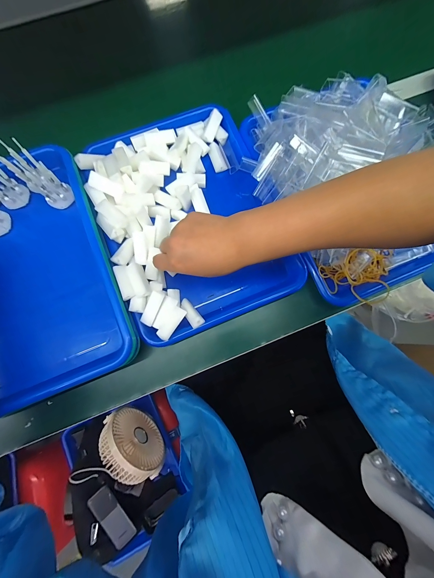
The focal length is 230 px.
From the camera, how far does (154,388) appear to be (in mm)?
323

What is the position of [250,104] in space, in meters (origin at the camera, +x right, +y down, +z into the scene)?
(0.052, -0.286, 0.353)

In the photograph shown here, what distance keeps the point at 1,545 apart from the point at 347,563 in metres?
0.276

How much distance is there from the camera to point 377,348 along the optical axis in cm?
30.7

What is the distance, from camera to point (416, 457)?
0.540ft

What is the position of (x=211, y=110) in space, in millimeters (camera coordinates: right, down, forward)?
(-9, -287, 366)

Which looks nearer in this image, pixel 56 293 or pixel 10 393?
pixel 10 393

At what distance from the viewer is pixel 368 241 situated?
207 millimetres

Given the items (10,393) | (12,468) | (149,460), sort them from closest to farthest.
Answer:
(10,393) → (149,460) → (12,468)

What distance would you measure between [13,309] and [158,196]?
284mm

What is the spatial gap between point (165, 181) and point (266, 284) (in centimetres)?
22.6

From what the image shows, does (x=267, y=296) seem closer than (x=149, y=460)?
Yes

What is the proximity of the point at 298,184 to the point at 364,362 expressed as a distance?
0.794 feet

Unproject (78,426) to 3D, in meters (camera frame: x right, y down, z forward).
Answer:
(-0.365, 0.363, 0.599)

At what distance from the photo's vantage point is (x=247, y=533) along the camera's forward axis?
167mm

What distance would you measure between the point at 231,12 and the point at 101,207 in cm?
154.9

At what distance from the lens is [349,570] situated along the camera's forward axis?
13.6 cm

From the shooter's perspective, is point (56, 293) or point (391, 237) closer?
point (391, 237)

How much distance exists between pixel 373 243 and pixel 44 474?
907mm

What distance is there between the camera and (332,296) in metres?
0.318

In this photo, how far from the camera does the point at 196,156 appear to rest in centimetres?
35.7

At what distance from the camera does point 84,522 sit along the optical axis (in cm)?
53.3

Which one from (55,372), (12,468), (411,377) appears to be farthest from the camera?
(12,468)
